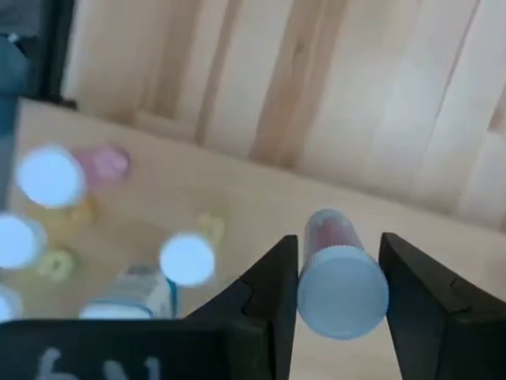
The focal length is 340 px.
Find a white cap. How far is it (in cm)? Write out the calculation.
Location: (51, 174)
Endpoints: (28, 154), (76, 202)
Span in pixels = √((76 − 28)² + (202 − 154)²) = 68 px
Physical span ≈ 3.0 cm
Distance from the camera = focal length × physical span / span in pixels = 340 × 3.0 / 68 = 15.0 cm
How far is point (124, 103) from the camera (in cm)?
25.3
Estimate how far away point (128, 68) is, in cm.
24.8
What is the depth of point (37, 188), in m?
0.158
